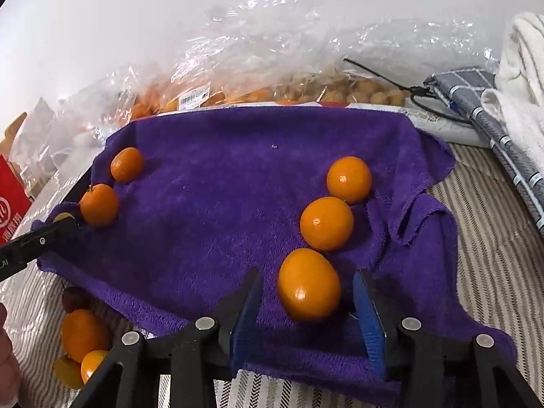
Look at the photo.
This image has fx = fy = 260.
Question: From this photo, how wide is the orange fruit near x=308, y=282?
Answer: That'd be about 30 mm.

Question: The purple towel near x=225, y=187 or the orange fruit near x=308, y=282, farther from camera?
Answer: The farther one is the purple towel.

